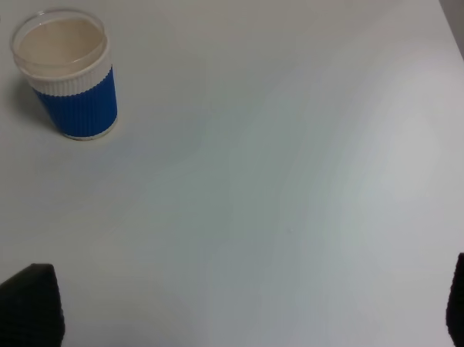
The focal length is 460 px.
Q: lateral offset of the blue-banded cup from the end effector's fingertips. Give it in centimetres. A rough figure will do. Answer in a sentence. The off-center distance of the blue-banded cup from the gripper centerline is 14 centimeters to the left.
What's the approach distance from the fingertips to the blue-banded cup (centimetres)? A rough figure will do. Answer in a sentence. To be level with the blue-banded cup, the gripper must still advance 27 centimeters.
